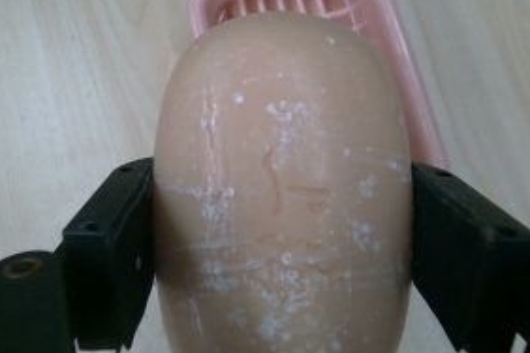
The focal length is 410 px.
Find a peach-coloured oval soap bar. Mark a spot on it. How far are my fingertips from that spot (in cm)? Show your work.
Where the fingertips would meet: pixel (270, 179), depth ≈ 11.2 cm
Peach-coloured oval soap bar: pixel (284, 205), depth ≈ 7.3 cm
Ahead = object depth - fingertip depth = 7.3 - 11.2 = -3.9 cm
Right of the fingertips ≈ -0.1 cm
Down from the fingertips ≈ 0.2 cm
Total distance = √(ahead² + right² + down²) = √((-3.9)² + (-0.1)² + 0.2²) = 3.9 cm
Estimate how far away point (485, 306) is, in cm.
6.7
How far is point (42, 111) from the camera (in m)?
0.20
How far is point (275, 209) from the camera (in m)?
0.07
